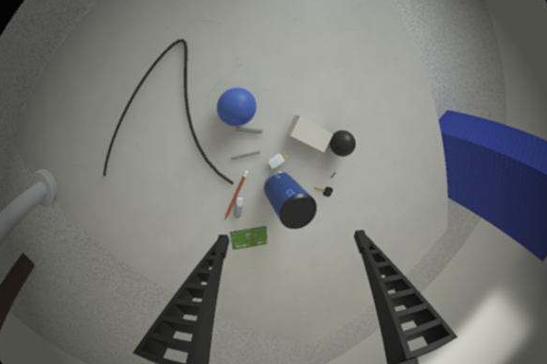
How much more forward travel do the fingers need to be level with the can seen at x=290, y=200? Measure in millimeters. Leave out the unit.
143

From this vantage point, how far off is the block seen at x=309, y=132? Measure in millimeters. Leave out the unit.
373

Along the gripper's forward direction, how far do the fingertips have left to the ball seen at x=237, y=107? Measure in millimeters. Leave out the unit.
197

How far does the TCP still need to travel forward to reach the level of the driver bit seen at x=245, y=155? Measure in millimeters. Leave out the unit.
246

